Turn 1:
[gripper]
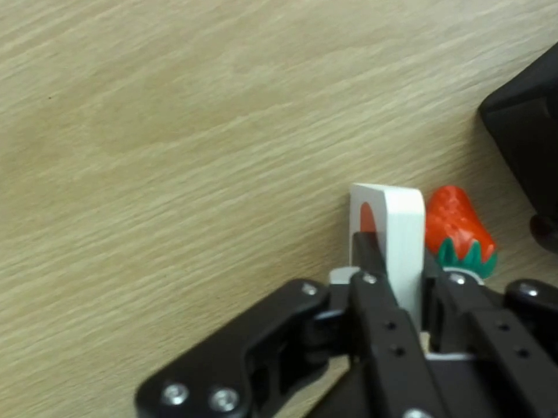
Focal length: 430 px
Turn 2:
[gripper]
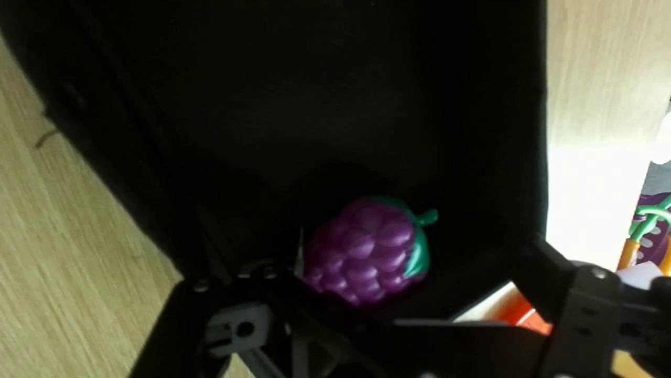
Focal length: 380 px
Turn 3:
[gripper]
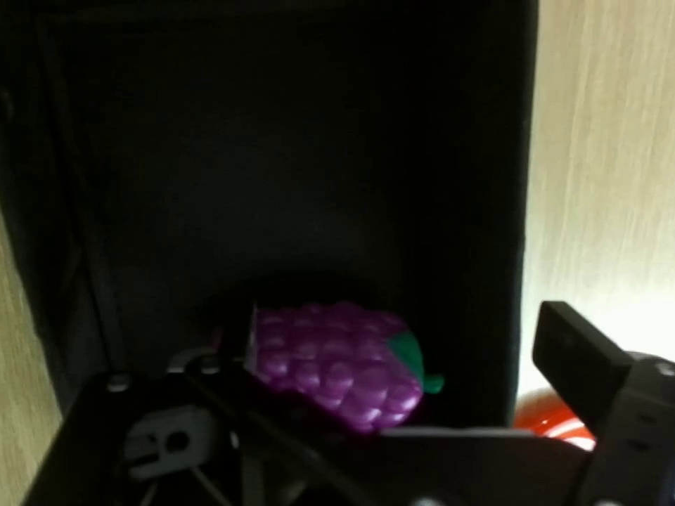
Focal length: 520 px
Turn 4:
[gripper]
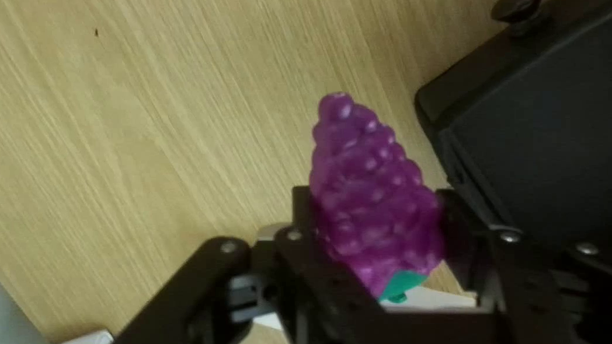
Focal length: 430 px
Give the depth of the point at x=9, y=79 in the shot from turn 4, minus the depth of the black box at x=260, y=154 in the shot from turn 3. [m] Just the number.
0.098
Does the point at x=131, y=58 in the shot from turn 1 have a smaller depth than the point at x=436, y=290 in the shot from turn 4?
Yep
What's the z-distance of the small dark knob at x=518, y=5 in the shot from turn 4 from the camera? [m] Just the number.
0.189
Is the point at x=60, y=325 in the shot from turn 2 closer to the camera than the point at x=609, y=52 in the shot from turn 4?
Yep
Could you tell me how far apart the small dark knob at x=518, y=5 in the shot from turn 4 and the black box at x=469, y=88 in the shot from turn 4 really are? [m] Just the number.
0.041
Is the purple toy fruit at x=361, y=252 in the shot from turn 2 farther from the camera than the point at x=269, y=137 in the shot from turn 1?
Nope
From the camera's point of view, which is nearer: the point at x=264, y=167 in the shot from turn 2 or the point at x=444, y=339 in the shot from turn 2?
point at x=444, y=339 in the shot from turn 2
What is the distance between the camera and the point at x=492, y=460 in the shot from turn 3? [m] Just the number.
0.091
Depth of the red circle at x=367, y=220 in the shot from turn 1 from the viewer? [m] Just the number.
0.182
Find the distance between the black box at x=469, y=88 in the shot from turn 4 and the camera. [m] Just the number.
0.207
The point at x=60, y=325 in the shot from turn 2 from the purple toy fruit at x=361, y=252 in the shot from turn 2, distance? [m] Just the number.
0.138
